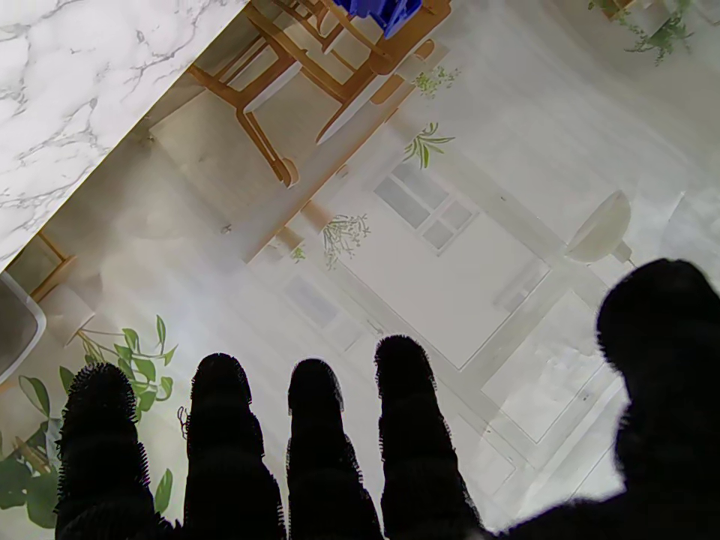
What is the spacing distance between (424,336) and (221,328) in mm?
322

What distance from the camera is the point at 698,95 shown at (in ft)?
2.57

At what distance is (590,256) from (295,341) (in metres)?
0.50

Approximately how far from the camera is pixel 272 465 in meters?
0.62

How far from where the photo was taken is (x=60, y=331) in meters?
0.54

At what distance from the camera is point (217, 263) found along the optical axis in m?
0.64

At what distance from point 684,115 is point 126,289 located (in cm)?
97.3

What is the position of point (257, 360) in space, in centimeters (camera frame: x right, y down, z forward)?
(-16.4, 14.4, 64.1)

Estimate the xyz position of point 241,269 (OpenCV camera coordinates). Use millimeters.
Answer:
(-194, 0, 652)

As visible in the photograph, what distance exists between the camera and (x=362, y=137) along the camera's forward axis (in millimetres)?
693

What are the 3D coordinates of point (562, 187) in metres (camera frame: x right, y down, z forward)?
(0.328, -0.134, 0.700)

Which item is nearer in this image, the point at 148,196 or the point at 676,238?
the point at 148,196

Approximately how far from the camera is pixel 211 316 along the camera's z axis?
0.63m

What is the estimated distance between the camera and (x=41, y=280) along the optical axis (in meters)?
0.53

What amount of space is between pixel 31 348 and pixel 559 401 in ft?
2.62

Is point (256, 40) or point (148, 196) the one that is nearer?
point (148, 196)

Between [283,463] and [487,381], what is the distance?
0.34m

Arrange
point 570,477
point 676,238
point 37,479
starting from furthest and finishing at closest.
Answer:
point 676,238 > point 570,477 > point 37,479

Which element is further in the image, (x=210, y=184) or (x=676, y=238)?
(x=676, y=238)

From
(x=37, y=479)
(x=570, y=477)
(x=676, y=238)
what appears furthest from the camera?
(x=676, y=238)

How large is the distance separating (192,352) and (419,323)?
35.6 cm

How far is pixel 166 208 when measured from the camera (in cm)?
60.6

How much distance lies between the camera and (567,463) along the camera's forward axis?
2.187 ft
